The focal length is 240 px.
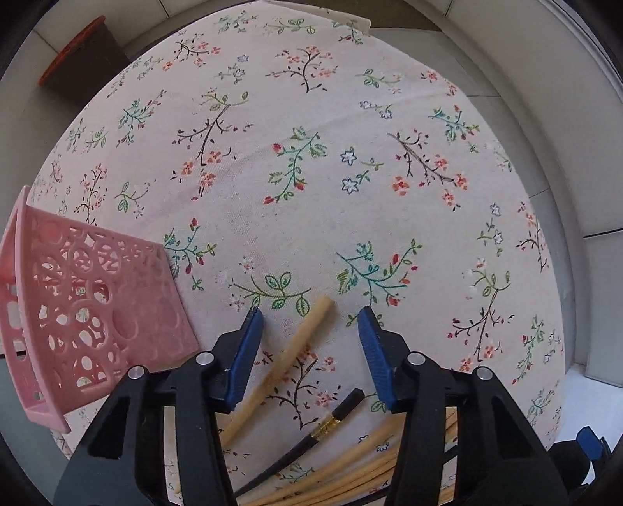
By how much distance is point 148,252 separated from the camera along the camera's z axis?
11.1 centimetres

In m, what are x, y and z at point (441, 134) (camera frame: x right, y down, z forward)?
(0.088, -0.082, 0.131)

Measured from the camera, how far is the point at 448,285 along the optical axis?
0.122m

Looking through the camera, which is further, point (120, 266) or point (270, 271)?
point (270, 271)

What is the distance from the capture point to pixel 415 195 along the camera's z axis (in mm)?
128

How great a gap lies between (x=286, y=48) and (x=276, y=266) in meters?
0.171

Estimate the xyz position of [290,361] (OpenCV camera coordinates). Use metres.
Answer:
(-0.012, 0.057, 0.120)

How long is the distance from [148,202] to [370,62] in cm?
19.5

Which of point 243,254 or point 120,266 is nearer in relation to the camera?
point 120,266

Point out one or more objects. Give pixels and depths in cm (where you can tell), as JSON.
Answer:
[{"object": "holder", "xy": [93, 311]}, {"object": "floral tablecloth", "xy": [312, 175], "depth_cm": 13.0}, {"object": "bin", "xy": [73, 58]}]

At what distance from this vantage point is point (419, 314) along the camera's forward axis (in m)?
0.122

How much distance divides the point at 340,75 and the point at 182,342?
202mm

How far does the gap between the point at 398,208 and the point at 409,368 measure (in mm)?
87

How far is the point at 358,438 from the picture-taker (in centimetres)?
11.5

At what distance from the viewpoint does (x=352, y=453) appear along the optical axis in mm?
112

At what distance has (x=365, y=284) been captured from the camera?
0.124 metres

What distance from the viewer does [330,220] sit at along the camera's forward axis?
0.419 ft
